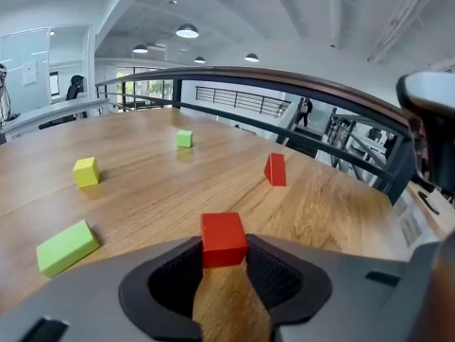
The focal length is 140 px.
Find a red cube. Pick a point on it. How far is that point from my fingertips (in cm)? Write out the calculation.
Where the fingertips would meet: at (232, 233), depth ≈ 11.0 cm
Red cube: at (223, 239), depth ≈ 7.5 cm
Forward = object depth - fingertip depth = 7.5 - 11.0 = -3.5 cm
Right of the fingertips ≈ -0.8 cm
Down from the fingertips ≈ -1.3 cm
Total distance = sqrt(forward^2 + right^2 + down^2) = sqrt((-3.5)^2 + (-0.8)^2 + (-1.3)^2) = 3.8 cm
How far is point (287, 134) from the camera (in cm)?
55.3
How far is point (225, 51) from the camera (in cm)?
475.1
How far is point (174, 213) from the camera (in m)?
0.155
